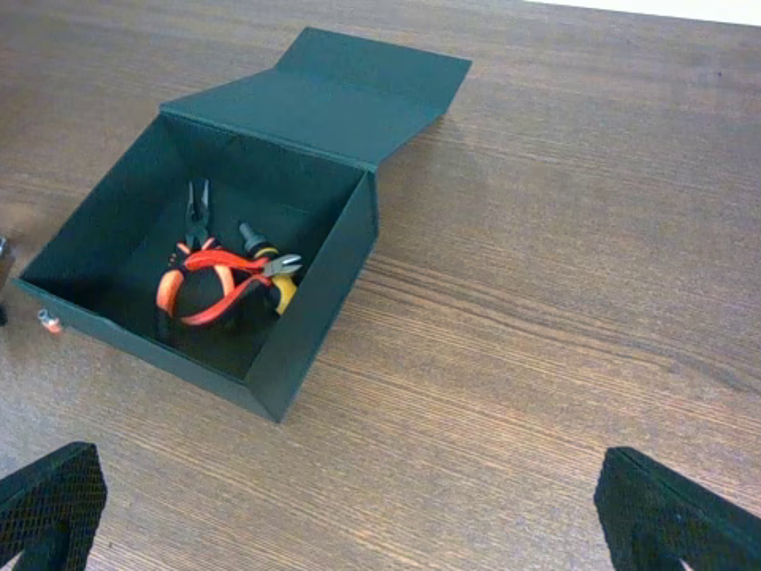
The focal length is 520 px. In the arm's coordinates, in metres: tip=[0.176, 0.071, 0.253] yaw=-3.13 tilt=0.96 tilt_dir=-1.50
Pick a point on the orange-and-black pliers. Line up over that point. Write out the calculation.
Orange-and-black pliers: at (200, 243)
Where the gripper would land: (387, 552)
Offset right in the image ≈ -0.154 m
Offset up in the image ≈ 0.238 m
Image right, in the arm's axes = (cos(yaw), sin(yaw)) = (cos(-3.13), sin(-3.13)) = (-1.000, -0.012)
Image up, in the arm's axes = (-sin(yaw), cos(yaw)) = (0.012, -1.000)
Move = offset right × image right + offset up × image up = -0.154 × (-1.000, -0.012) + 0.238 × (0.012, -1.000) = (0.157, -0.236) m
New position = tip + move = (0.176, 0.071) + (0.157, -0.236) = (0.333, -0.165) m
Length of the move = √(0.157² + (-0.236)²) = 0.283 m
Lined up before the move (within 0.02 m)? 0.283 ≥ 0.02, so no
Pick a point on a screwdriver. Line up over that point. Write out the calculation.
Screwdriver: at (260, 248)
Where the gripper would land: (387, 552)
Offset right in the image ≈ -0.096 m
Offset up in the image ≈ 0.221 m
Image right, in the arm's axes = (cos(yaw), sin(yaw)) = (cos(-3.13), sin(-3.13)) = (-1.000, -0.012)
Image up, in the arm's axes = (-sin(yaw), cos(yaw)) = (0.012, -1.000)
Move = offset right × image right + offset up × image up = -0.096 × (-1.000, -0.012) + 0.221 × (0.012, -1.000) = (0.099, -0.220) m
New position = tip + move = (0.176, 0.071) + (0.099, -0.220) = (0.275, -0.149) m
Length of the move = √(0.099² + (-0.220)²) = 0.241 m
Lined up before the move (within 0.02 m)? 0.241 ≥ 0.02, so no
